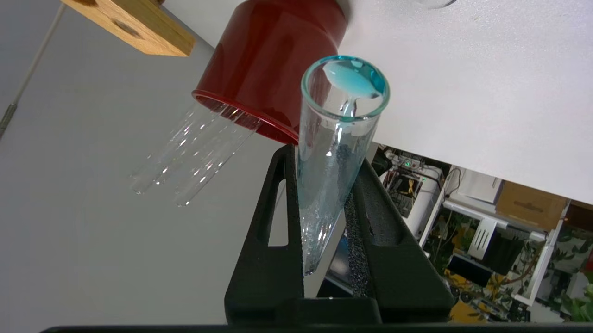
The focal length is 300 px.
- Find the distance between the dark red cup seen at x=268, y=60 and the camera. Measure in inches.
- 7 inches
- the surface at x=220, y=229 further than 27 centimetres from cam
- Yes
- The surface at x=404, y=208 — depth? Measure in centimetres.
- 271 centimetres
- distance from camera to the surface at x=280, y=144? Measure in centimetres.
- 56 centimetres
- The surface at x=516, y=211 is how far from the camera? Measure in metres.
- 2.11 metres
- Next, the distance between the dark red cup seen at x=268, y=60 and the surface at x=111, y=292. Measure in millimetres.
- 378 millimetres
